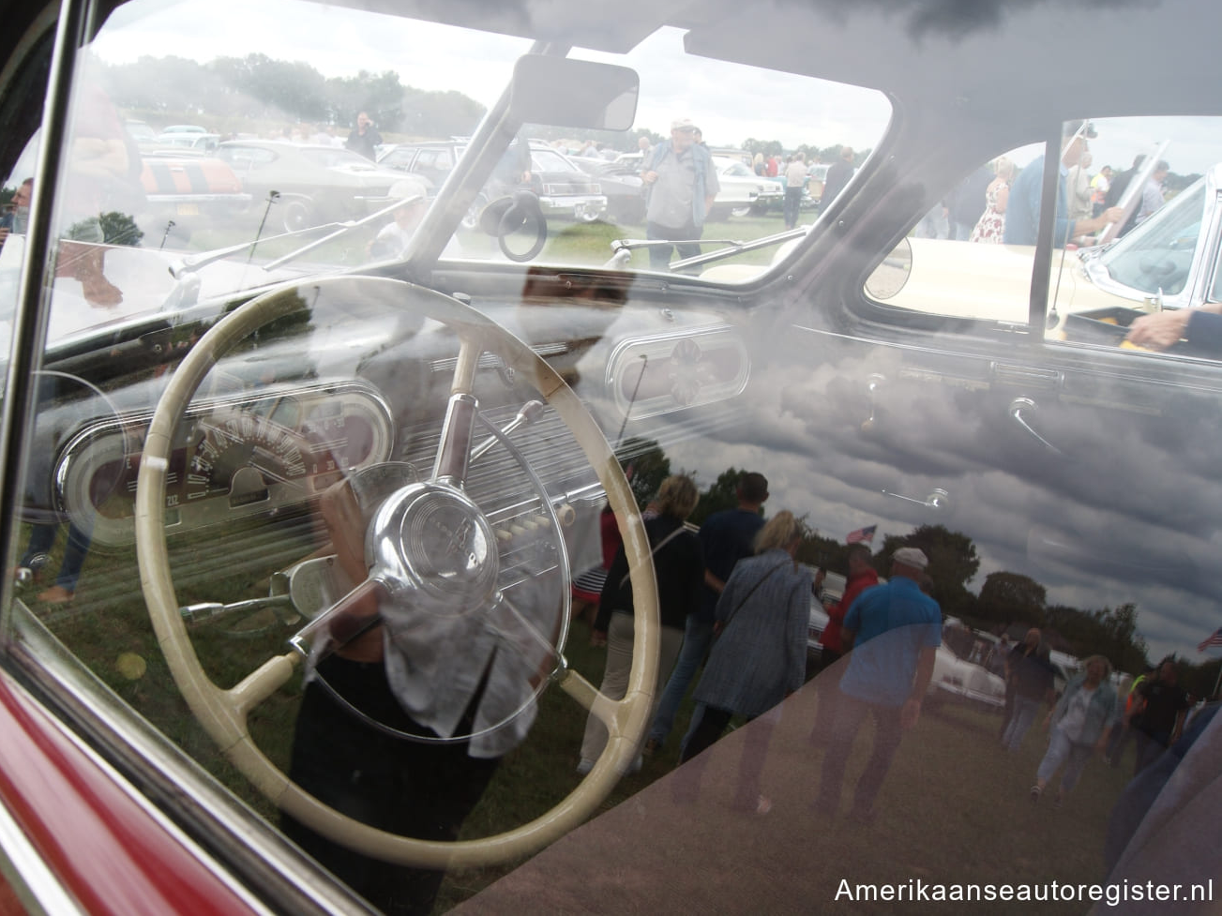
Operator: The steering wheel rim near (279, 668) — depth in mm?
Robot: I'd estimate 877 mm.
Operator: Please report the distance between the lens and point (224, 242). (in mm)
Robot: I'd say 1055 mm.
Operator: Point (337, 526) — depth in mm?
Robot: It's roughly 952 mm from the lens.
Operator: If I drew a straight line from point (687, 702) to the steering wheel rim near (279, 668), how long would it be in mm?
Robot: ~326 mm
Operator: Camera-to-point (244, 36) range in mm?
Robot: Depth: 989 mm.
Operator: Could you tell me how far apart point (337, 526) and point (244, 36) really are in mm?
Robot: Straight line: 439 mm.
